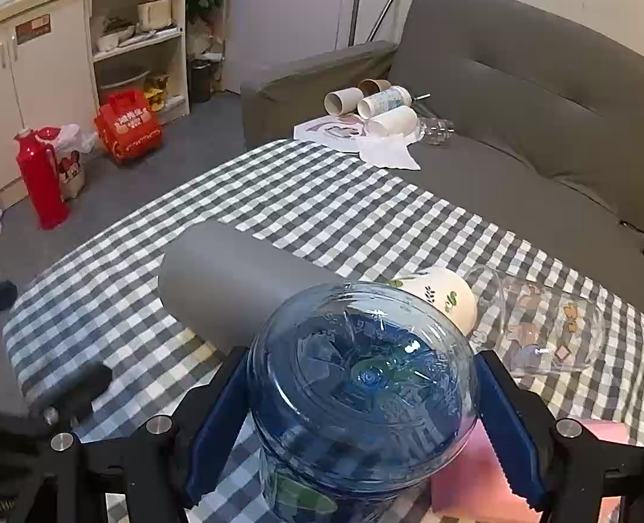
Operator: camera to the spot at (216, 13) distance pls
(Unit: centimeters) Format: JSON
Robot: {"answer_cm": 160.1}
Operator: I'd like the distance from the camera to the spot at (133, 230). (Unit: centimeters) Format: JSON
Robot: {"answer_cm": 30.0}
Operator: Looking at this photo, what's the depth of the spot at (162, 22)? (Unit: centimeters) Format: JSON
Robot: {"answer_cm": 133.9}
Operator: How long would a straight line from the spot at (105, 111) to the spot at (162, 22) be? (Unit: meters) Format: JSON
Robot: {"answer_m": 0.556}
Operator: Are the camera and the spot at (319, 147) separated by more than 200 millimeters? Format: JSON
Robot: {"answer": true}
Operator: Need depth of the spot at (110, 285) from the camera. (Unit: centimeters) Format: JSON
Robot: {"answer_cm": 25.4}
